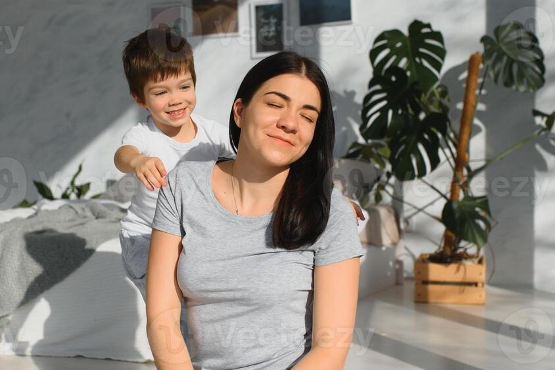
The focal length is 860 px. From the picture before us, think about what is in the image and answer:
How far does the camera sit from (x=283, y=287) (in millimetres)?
1772

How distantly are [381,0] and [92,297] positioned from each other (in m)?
2.64

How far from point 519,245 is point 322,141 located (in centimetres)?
325

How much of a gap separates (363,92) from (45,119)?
2266 millimetres

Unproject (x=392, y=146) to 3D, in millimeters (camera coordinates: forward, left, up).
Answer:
(4295, -562, 187)

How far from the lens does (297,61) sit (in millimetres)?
1768

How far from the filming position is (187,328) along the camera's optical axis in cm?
236

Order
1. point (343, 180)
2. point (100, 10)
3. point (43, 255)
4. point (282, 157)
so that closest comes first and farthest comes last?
point (282, 157), point (43, 255), point (343, 180), point (100, 10)

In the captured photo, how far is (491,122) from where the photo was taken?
4.82 meters

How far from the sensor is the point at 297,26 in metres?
5.20

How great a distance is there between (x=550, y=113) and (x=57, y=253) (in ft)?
9.06

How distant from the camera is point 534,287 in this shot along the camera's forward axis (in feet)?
15.6

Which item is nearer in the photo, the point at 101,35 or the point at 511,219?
the point at 511,219

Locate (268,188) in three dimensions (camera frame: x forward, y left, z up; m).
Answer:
(1.83, 0.02, -0.01)

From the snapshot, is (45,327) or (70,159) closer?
(45,327)

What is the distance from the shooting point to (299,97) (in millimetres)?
1739

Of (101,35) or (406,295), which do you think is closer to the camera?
(406,295)

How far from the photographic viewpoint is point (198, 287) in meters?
1.79

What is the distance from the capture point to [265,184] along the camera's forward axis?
1.82 metres

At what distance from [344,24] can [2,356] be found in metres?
2.81

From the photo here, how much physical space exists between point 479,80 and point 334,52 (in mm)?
848

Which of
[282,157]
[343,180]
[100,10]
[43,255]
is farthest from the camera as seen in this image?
[100,10]

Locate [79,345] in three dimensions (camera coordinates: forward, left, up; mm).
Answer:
(3305, 771, -628)
